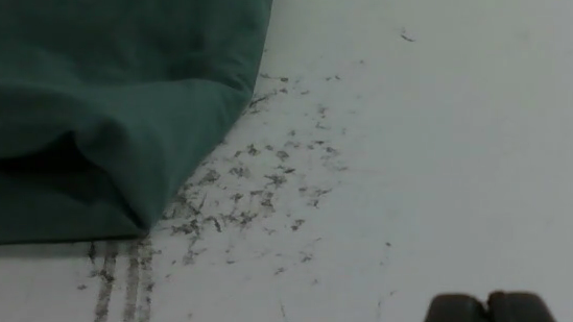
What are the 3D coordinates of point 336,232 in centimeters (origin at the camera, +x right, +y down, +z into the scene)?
(1.8, 2.7, 35.2)

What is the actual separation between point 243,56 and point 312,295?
14.3 centimetres

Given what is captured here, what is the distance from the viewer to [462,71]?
432 mm

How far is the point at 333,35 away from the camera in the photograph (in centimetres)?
47.6

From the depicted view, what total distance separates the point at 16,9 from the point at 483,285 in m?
0.247

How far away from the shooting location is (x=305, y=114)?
1.375 ft

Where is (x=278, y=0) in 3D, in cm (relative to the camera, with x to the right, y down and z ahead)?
(-0.5, -8.6, 51.4)

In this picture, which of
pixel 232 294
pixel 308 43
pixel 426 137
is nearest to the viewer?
pixel 232 294

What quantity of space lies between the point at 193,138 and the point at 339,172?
58mm

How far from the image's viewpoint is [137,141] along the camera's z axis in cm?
33.3

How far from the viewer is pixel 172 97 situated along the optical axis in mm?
370

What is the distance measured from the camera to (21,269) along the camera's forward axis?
360 mm

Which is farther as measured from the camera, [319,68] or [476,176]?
[319,68]

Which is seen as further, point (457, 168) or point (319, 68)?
point (319, 68)

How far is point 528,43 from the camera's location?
447 mm

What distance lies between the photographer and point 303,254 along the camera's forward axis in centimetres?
34.5

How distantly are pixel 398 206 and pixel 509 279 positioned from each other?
2.25 inches

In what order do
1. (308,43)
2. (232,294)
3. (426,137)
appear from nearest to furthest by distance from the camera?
(232,294)
(426,137)
(308,43)

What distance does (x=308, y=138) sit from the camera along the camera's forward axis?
0.403 meters

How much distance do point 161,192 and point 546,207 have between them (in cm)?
14.0

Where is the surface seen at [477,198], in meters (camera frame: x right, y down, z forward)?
(0.072, 0.015, 0.356)

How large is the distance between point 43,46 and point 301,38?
4.72 inches

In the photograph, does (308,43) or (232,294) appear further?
(308,43)
